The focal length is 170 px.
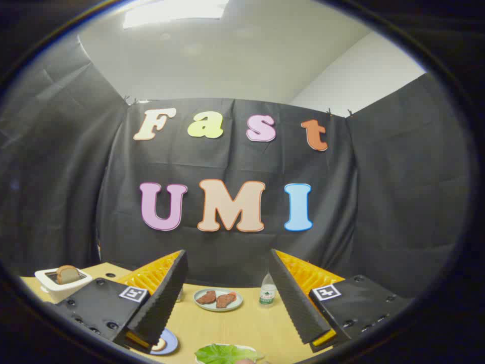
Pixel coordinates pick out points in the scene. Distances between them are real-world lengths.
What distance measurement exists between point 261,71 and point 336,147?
53.11 inches

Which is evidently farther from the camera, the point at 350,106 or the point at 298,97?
the point at 298,97

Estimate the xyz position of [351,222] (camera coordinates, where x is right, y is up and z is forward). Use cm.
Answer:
(69.8, -28.2, 86.2)

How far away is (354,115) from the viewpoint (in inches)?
39.12

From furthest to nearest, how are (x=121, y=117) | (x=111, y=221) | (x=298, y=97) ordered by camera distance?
(x=298, y=97), (x=121, y=117), (x=111, y=221)

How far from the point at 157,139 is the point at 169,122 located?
0.172 metres

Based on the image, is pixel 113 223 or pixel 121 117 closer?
pixel 113 223

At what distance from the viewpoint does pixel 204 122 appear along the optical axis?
1032 mm

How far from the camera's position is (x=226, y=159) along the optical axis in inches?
37.70

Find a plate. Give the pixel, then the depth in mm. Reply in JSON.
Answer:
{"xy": [217, 299], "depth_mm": 529}

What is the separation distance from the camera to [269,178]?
37.26 inches

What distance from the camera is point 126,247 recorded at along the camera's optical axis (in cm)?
76.9

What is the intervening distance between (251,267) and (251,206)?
1.334ft

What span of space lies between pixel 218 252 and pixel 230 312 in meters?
0.413

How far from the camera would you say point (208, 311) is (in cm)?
44.1

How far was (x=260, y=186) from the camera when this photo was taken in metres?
0.922

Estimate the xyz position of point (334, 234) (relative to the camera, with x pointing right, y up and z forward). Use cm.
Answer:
(56.4, -35.7, 84.5)

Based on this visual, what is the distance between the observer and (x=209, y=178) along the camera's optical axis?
36.54 inches
